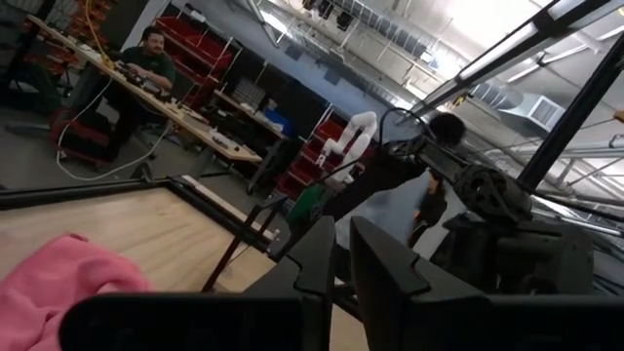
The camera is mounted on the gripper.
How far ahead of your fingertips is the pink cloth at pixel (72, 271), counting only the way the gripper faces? 19.9 cm in the pointing direction.
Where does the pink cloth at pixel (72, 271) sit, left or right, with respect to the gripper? My answer: left.
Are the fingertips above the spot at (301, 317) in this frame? Yes.
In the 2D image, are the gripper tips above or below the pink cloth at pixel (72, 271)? The gripper tips appear above the pink cloth at pixel (72, 271) in the 2D image.
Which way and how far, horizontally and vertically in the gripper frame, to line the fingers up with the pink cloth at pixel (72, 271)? The gripper should go 28.5 cm to the left and 16.4 cm down.
